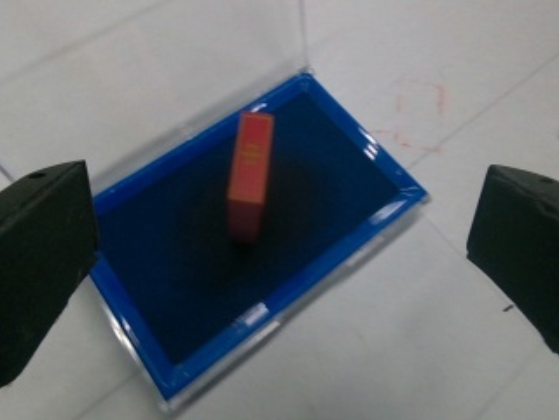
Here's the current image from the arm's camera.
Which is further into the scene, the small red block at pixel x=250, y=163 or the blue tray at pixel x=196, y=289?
The blue tray.
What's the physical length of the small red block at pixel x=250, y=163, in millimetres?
About 48 millimetres.
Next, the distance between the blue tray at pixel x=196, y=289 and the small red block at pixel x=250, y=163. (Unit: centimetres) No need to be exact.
About 6 centimetres.
